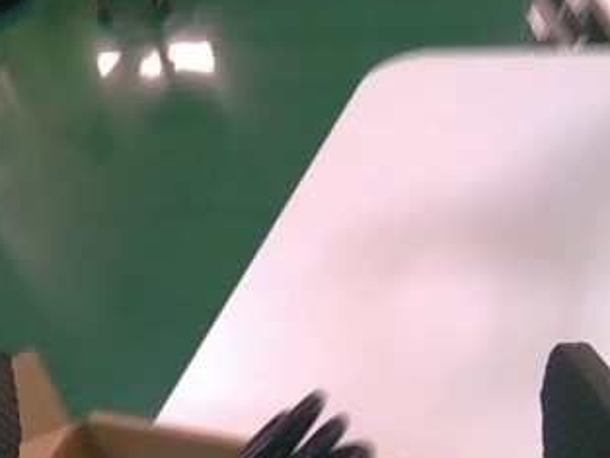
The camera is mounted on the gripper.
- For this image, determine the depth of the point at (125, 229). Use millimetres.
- 1869 millimetres
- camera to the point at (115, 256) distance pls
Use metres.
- 1.798 metres
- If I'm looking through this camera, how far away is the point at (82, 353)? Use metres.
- 1.571 metres
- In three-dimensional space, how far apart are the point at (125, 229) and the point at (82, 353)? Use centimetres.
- 38.1 centimetres
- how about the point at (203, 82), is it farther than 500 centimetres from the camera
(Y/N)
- N
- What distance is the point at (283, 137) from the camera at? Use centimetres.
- 210.5 centimetres
